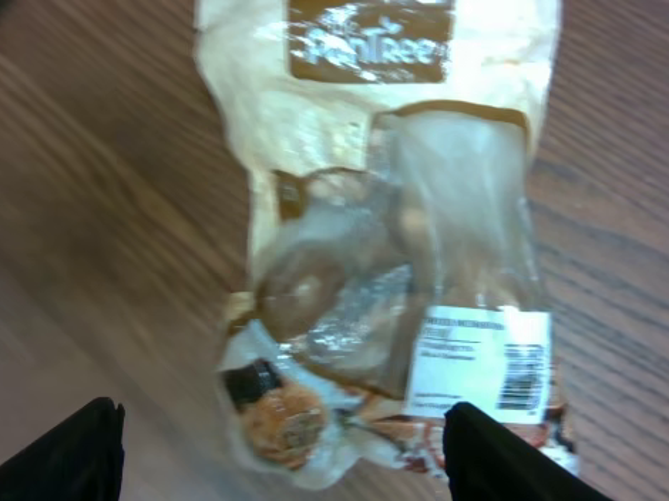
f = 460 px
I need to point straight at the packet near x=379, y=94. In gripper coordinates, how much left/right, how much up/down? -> 0.034 m to the right, 0.052 m up
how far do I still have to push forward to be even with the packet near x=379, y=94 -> 0.129 m
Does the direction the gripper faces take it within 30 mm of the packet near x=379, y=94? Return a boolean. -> False
